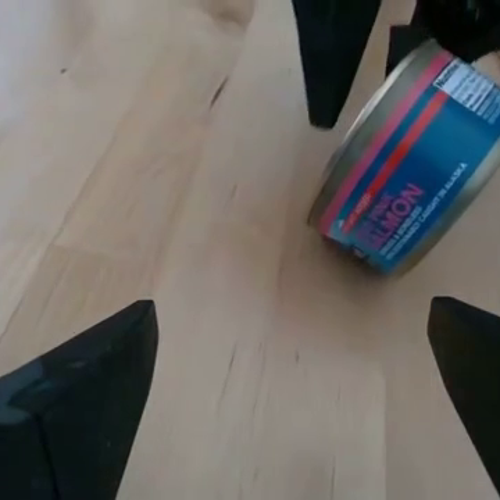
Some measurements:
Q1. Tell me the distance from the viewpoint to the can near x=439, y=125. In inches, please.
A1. 5.8 in.

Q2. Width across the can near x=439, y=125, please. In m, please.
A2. 0.047 m.

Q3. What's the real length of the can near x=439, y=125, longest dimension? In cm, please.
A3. 7.5 cm.

